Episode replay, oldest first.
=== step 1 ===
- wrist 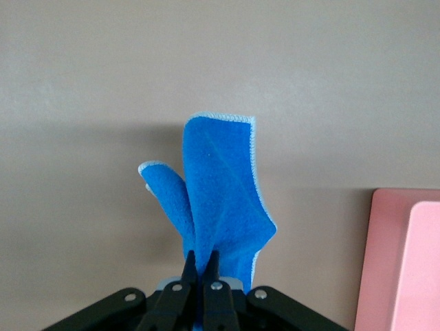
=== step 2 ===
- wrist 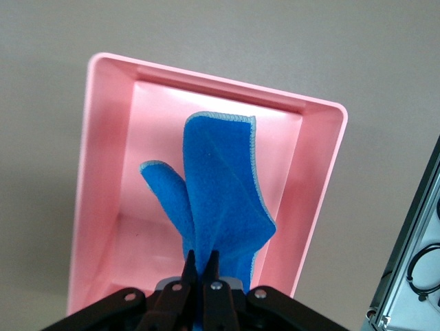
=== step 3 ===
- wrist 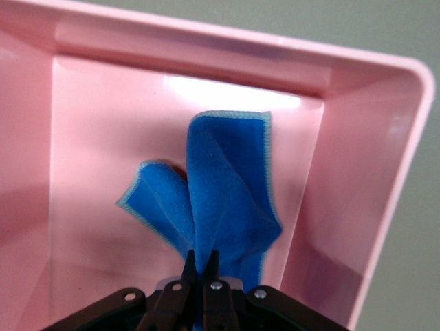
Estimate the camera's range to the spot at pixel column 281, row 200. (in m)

0.232 m

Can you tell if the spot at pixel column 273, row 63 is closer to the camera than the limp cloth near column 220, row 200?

Yes

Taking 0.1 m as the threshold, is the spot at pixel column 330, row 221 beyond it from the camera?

Yes

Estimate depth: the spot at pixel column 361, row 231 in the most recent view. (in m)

0.144 m

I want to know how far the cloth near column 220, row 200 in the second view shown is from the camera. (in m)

0.179 m

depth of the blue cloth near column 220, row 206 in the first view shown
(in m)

0.178 m

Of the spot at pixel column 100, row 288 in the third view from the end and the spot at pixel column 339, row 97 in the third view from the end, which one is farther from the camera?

The spot at pixel column 100, row 288 in the third view from the end

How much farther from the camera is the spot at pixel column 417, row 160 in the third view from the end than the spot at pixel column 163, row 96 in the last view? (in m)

0.199 m

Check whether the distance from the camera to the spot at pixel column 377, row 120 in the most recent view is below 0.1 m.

No

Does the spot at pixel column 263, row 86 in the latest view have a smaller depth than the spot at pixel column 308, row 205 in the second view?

Yes

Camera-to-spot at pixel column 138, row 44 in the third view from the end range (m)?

0.386 m

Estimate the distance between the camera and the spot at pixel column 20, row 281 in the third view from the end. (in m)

0.457 m

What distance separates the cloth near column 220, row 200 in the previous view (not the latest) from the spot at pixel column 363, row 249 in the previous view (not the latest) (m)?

0.316 m

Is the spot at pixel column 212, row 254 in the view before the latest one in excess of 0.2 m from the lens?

No

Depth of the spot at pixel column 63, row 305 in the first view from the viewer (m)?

0.465 m

